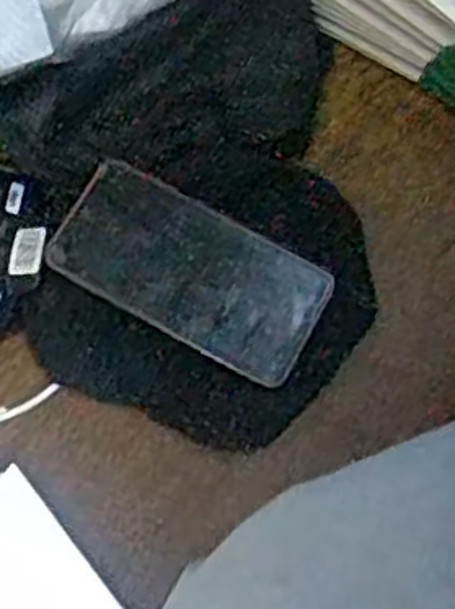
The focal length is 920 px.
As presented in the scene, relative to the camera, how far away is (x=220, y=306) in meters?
0.547

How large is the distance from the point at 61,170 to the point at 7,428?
0.156m

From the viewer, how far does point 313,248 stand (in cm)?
56.2

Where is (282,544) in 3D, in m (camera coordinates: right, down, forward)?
(0.025, 0.104, 0.429)

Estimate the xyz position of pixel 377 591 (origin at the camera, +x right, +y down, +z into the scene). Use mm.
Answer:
(64, 119, 409)

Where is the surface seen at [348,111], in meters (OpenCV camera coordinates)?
(0.083, -0.132, 0.617)

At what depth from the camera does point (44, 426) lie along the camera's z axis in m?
0.568

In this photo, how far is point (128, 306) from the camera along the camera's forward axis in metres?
0.545

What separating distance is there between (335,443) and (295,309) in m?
0.079

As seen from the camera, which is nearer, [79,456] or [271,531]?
[271,531]

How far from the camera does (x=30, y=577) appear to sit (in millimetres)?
534

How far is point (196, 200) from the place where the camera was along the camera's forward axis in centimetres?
56.3

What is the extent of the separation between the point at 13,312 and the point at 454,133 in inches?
11.75

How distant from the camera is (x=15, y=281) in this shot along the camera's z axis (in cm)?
57.2

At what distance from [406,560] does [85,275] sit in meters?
0.244

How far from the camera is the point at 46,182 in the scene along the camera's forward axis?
1.896ft

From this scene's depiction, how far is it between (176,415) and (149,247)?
9.9 centimetres

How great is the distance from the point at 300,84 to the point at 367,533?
0.310 metres

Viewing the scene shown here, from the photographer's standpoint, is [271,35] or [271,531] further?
[271,35]

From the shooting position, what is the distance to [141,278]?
1.796ft
